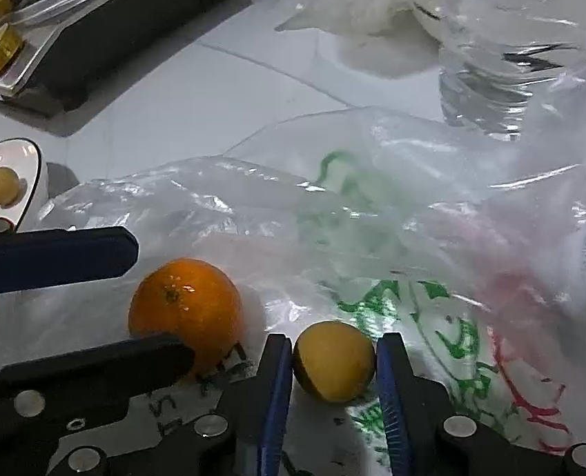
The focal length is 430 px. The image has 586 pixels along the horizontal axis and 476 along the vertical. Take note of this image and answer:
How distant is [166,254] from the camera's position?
0.162 metres

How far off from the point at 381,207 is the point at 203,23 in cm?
34.1

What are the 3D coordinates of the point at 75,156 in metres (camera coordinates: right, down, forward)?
(-0.154, -0.056, 0.268)

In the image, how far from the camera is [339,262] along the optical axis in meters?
0.148

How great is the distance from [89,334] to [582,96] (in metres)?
0.188

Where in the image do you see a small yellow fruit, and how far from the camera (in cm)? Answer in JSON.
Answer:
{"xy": [333, 361], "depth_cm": 11.5}

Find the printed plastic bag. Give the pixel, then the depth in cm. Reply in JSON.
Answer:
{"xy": [394, 307], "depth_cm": 13.9}

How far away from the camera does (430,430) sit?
0.254 ft

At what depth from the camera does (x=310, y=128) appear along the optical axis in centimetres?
14.6

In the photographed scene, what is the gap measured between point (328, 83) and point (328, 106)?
26mm

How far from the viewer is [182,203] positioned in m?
0.158

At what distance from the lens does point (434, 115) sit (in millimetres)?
213

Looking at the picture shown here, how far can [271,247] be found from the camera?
15.7 centimetres

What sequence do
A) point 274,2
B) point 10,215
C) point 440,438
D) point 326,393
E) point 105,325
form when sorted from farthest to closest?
point 274,2
point 10,215
point 105,325
point 326,393
point 440,438

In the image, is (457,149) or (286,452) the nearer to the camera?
(457,149)

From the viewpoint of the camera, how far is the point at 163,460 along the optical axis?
69mm

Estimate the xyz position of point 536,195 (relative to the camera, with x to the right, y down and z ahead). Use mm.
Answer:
(53, -9, 82)

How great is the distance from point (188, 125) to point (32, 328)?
0.158 metres

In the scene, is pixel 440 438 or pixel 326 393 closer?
pixel 440 438
